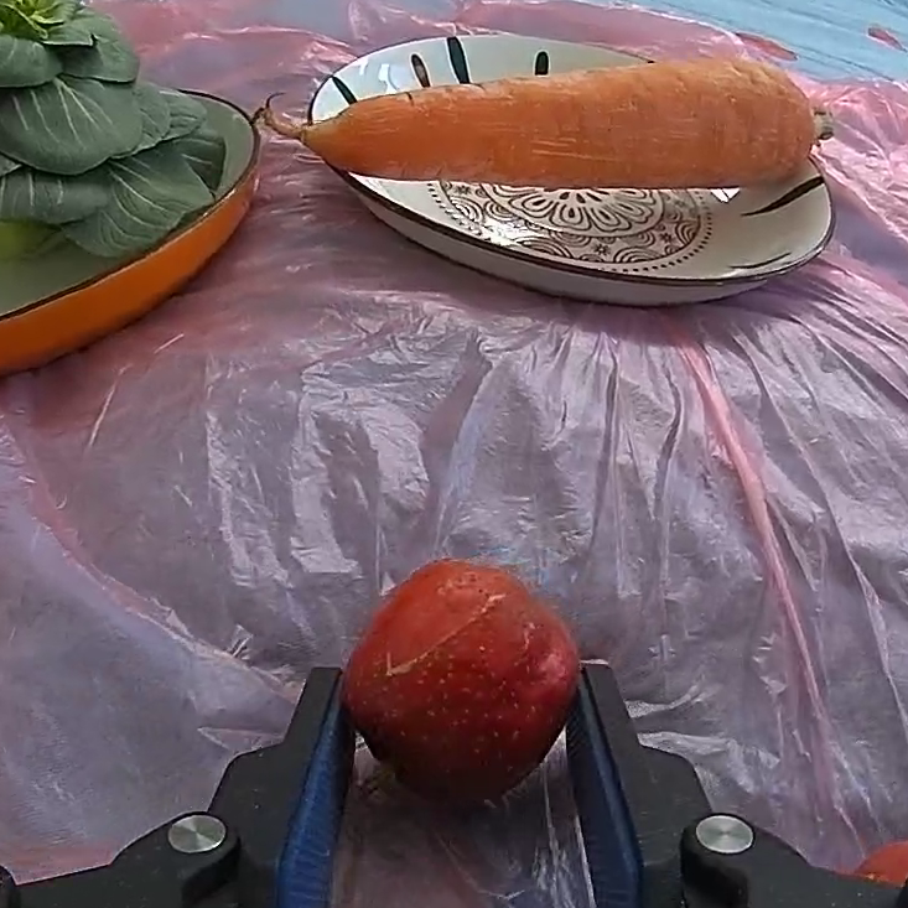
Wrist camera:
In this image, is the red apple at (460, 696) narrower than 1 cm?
no

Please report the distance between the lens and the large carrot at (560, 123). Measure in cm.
The camera is 21.0 cm from the large carrot at (560, 123).

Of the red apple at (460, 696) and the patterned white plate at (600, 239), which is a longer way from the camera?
I think the patterned white plate.

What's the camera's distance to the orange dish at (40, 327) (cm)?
17.1 cm, roughly.

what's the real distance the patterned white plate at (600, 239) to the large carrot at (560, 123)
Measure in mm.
Approximately 43 mm.

